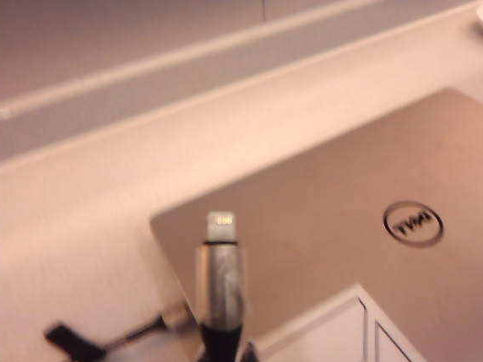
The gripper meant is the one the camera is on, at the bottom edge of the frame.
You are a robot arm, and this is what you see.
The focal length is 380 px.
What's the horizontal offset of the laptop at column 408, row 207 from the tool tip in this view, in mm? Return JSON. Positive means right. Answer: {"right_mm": 112}
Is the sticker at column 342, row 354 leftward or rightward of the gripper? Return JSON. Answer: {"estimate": "right"}
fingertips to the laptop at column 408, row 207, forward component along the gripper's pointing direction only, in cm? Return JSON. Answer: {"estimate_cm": 18.4}
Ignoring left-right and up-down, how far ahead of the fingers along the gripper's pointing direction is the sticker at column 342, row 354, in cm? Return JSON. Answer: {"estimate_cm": 8.2}
